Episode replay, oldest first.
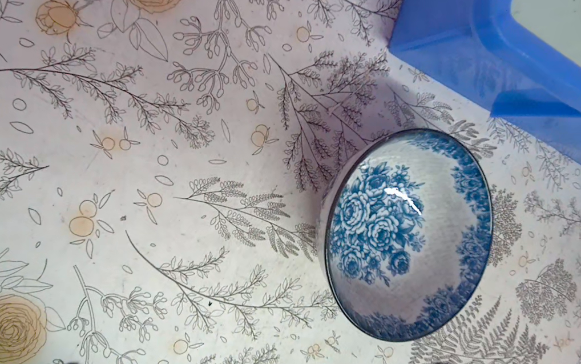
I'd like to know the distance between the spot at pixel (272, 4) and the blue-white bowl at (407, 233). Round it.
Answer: approximately 7 inches
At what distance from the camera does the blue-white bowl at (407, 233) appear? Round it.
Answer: approximately 11 inches
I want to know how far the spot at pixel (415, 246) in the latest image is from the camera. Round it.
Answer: approximately 11 inches
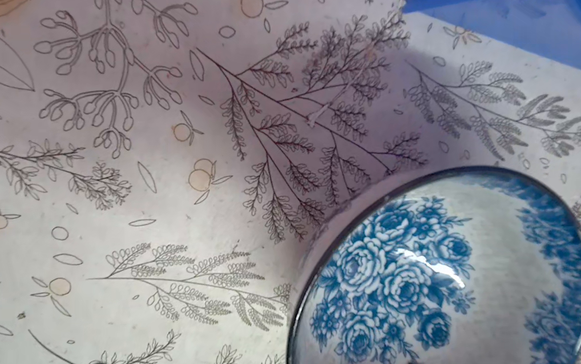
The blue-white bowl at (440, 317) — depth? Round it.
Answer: approximately 7 inches
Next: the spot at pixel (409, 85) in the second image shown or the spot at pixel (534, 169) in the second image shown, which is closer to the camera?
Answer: the spot at pixel (409, 85) in the second image shown
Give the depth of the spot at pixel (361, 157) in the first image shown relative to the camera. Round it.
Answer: approximately 8 inches
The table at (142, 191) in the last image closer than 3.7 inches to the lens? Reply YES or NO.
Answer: NO
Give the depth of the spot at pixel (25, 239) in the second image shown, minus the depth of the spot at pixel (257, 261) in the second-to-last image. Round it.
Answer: -4 inches
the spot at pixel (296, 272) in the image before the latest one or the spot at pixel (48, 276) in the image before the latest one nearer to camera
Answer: the spot at pixel (48, 276) in the image before the latest one
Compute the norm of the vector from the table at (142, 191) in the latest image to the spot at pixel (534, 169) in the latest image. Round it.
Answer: approximately 7 inches
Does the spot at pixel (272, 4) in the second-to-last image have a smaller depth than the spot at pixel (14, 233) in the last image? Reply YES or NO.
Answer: NO
